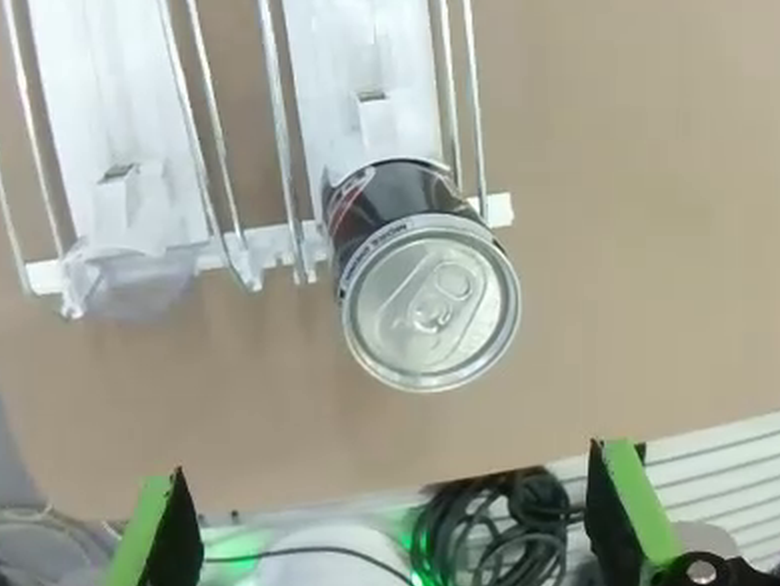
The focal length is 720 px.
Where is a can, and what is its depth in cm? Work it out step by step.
Position in the image: (427, 281)
Edges: (335, 293), (504, 255)
Apparent size = sqrt((504 - 335)**2 + (293 - 255)**2) = 173 px
Physical size ~ 5.1 cm
Distance from the camera = focal length * physical size / apparent size = 720 * 5.1 / 173 = 21.2 cm
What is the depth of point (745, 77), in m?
0.348
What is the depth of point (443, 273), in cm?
21.0
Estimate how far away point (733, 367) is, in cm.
41.7
